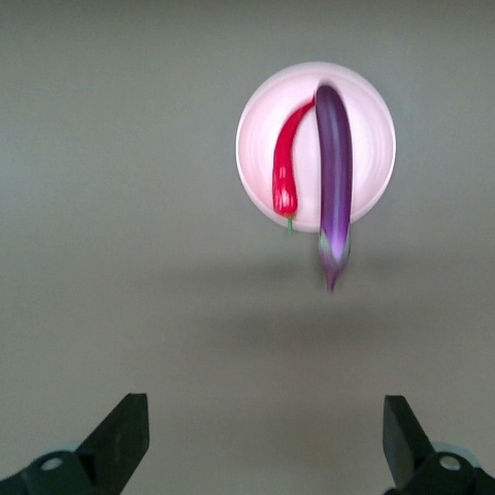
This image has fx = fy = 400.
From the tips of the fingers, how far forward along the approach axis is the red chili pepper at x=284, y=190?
34.0 centimeters.
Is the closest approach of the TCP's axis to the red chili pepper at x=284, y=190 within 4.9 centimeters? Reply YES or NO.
NO.
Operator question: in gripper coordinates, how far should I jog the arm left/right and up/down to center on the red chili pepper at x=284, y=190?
0.1 centimeters left, 10.9 centimeters up.
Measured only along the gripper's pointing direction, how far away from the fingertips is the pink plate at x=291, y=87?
35.4 centimeters.
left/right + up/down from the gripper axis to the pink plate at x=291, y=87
0.8 centimeters right, 23.7 centimeters up.
